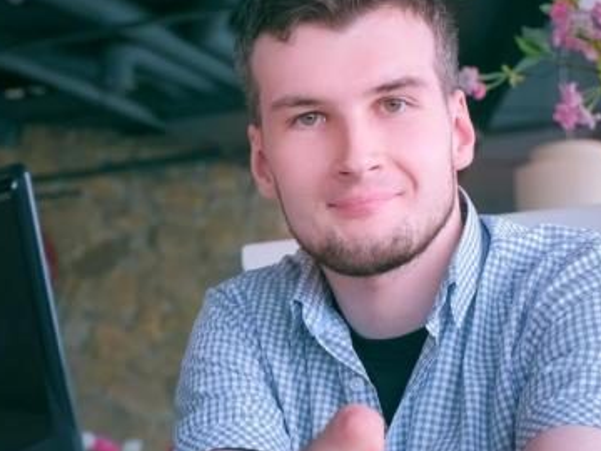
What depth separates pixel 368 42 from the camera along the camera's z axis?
4.51ft

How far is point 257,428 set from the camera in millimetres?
1386

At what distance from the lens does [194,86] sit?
29.8 feet

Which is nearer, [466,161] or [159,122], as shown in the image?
[466,161]

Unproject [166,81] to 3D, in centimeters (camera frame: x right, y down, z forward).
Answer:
(-81, -87, 920)

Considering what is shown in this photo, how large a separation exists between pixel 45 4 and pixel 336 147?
7.06m

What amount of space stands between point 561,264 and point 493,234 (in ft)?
0.30

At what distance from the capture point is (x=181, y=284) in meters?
9.94

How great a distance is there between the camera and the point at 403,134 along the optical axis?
1362 mm

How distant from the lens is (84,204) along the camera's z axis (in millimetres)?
10195

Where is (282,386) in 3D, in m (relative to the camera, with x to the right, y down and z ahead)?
(-0.02, 0.15, 1.44)

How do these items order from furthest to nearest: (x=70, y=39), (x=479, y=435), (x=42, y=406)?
(x=70, y=39), (x=479, y=435), (x=42, y=406)

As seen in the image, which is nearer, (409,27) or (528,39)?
(409,27)

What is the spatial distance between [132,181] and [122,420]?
1.61 metres

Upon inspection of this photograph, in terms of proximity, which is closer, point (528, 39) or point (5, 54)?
point (528, 39)

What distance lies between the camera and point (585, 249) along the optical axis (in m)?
1.41

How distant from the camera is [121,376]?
9860mm

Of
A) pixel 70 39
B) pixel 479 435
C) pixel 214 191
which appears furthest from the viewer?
pixel 214 191

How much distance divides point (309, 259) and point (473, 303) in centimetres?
20

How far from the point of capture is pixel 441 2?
58.9 inches

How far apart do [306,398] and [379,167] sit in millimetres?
235

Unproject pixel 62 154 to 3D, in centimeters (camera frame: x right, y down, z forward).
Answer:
(-159, -48, 1015)

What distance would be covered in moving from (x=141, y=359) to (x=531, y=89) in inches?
120
